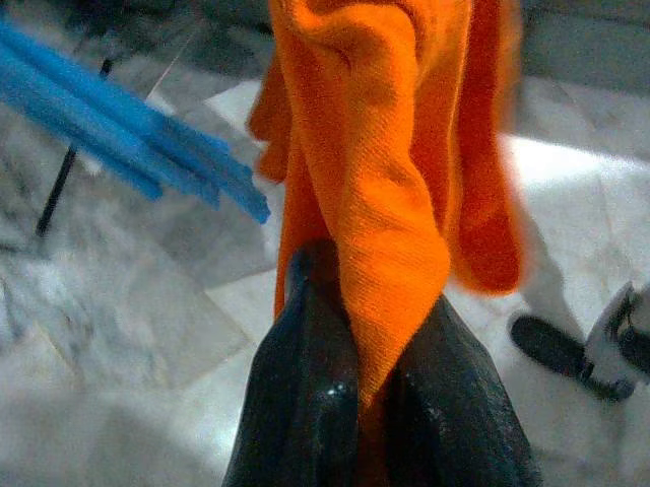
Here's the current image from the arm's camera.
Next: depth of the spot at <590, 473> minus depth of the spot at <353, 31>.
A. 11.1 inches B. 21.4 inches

B

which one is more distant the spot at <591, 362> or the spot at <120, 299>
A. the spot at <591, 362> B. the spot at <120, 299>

B

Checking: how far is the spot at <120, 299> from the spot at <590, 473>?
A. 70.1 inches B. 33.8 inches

B

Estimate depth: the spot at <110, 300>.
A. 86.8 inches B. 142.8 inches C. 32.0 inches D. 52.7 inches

C

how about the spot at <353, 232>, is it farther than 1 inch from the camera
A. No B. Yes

B

